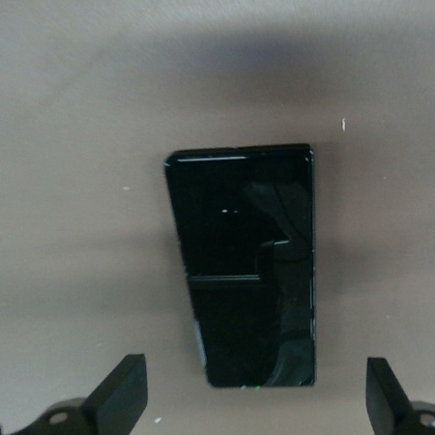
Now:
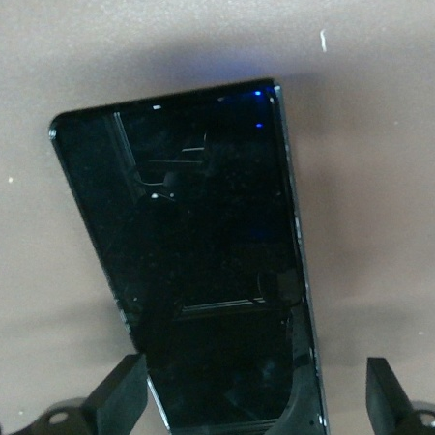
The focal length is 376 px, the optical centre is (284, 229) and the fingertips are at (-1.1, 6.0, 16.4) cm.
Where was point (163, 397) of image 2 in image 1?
[206, 342]
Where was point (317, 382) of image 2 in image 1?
[312, 346]
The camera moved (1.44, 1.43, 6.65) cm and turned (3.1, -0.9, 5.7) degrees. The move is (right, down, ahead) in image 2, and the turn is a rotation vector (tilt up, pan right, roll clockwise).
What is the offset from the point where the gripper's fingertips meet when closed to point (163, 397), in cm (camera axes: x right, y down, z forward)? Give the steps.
Match in image 1: (206, 342)
Lens distortion: small
Without the rotation = (206, 342) rotated by (-3.1, 0.9, -5.7) degrees = (224, 371)
Parallax in x = 224 − 163 = 61 px
Pixels from centre = 224 − 284 = -60 px
Depth = (focal length × move right − pixels from centre × move ahead) / parallax = (376 × 1.44 − (-60) × 6.65) / 61 = (541.44 − (-399)) / 61 = 940.44 / 61 = 15.4 cm
Right of the camera = (x − centre x) × depth / focal length = (163 − 284) × 15.4 / 376 = -5.0 cm
Down from the camera = (y − centre y) × depth / focal length = (397 − 229) × 15.4 / 376 = 6.9 cm
From the fingertips = (right, down, depth) − fingertips = (-5.0, 6.9, 15.4) − (-1.1, 6.0, 16.4) = (-3.9, 0.9, -1.0) cm
Between the fingers? maybe
